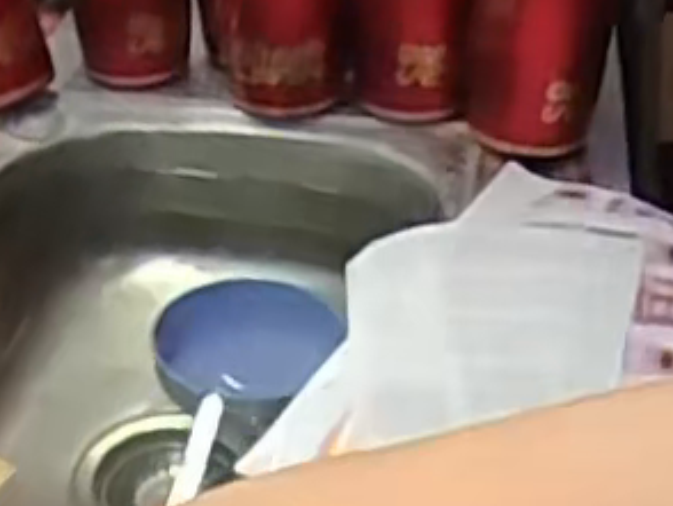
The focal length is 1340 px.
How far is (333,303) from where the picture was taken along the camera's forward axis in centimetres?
81.8

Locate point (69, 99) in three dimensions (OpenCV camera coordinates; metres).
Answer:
(-0.180, -0.104, 0.894)

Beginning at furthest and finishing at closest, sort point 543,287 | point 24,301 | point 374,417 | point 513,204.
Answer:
1. point 24,301
2. point 513,204
3. point 543,287
4. point 374,417

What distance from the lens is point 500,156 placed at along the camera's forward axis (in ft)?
2.732

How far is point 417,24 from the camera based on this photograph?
36.42 inches

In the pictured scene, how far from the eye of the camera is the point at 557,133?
83.6cm

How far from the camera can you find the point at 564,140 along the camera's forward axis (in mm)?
842

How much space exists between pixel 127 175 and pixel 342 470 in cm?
60.9

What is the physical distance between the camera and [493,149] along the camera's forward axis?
835 millimetres

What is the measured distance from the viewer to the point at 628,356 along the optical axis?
664 mm

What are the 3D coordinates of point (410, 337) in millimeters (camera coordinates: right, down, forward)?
(37, 42, 667)

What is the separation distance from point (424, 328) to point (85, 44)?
1.313 ft

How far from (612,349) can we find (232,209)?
0.320 metres

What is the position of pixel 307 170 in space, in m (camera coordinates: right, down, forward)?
(-0.019, -0.054, 0.879)

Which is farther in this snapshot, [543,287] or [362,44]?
[362,44]

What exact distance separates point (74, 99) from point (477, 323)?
13.89 inches

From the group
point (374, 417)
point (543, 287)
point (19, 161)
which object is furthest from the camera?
point (19, 161)

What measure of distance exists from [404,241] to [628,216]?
13.5 cm

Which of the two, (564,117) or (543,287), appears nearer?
(543,287)

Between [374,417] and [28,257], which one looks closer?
[374,417]

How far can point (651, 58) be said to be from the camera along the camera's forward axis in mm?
1131

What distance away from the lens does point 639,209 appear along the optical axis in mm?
786
